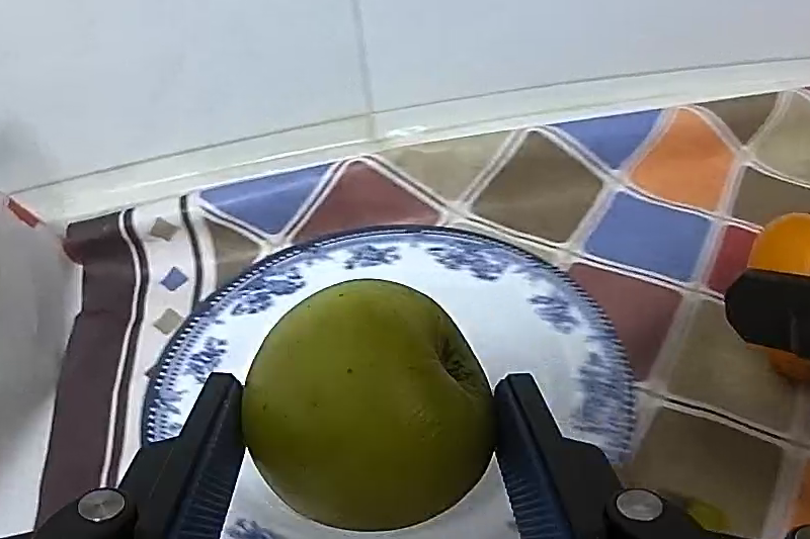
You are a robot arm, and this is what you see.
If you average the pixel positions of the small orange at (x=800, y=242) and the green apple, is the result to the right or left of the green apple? Right
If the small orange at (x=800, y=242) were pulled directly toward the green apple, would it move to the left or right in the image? Left
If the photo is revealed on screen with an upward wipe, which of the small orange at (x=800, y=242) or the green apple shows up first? The green apple
